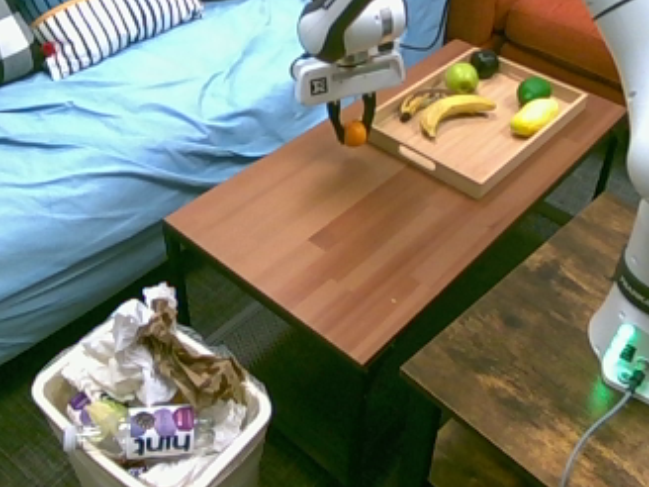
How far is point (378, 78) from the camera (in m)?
1.40
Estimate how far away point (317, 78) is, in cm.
136.4
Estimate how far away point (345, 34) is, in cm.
116.4
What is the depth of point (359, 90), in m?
1.40
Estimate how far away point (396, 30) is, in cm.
124.2
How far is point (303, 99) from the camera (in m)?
1.37
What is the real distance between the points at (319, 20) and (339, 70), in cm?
19.8
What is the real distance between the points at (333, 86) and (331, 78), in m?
0.01
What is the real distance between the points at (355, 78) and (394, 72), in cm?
7.5
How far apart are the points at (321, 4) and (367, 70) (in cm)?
24.8
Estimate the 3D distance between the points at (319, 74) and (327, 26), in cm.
20.0
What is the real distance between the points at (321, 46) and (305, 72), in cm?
16.6
